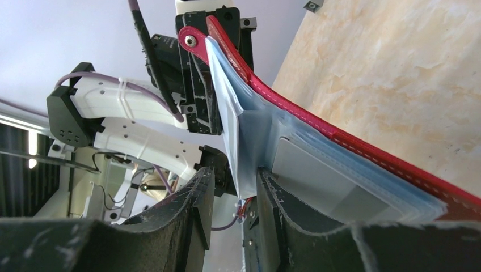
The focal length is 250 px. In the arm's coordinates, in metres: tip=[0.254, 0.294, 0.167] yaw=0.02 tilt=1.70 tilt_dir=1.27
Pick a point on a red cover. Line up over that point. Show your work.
Red cover: at (463, 202)
Where the gripper would land: (425, 236)
Error right in the picture ≈ 0.058 m
Error up in the picture ≈ -0.053 m (as if seen from straight overhead; perspective puts the point's pixel above the landing spot)
Picture right, in the arm's axes = (cos(yaw), sin(yaw)) = (cos(0.02), sin(0.02)) = (1.000, 0.020)
Picture up, in the arm's axes = (-sin(yaw), cos(yaw)) = (-0.020, 1.000)
Move = error right * picture right + error up * picture up = 0.058 * (1.000, 0.020) + (-0.053) * (-0.020, 1.000) = (0.059, -0.052) m
New position = tip + move = (0.254, 0.294) + (0.059, -0.052) = (0.313, 0.242) m
Length of the move = sqrt(0.059^2 + (-0.052)^2) = 0.079 m
Lined up before the move (within 0.02 m)? 0.079 >= 0.02, so no
